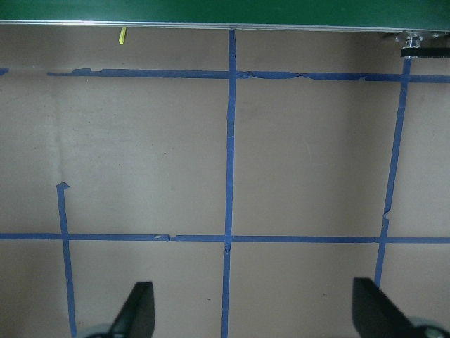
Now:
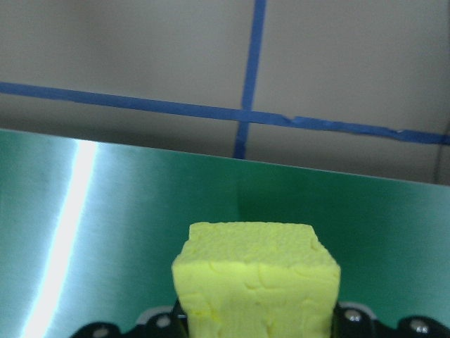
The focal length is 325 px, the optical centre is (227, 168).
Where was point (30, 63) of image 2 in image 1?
out of view
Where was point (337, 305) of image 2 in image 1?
on the gripper
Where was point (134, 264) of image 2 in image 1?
out of view
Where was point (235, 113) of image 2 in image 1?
out of view
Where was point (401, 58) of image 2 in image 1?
out of view
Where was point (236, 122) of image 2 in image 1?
out of view
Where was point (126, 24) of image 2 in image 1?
out of view
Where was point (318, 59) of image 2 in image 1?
out of view
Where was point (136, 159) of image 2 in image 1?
out of view
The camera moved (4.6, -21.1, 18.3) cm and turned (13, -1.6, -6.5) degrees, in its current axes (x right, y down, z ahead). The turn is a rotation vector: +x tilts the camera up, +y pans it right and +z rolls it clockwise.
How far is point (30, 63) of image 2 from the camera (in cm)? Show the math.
Match in image 1: out of view, so can't triangulate
Estimated depth ~ 27.7 cm
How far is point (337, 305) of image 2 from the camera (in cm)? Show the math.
Match in image 1: it moves with the camera, so can't triangulate
Estimated depth ~ 12.1 cm
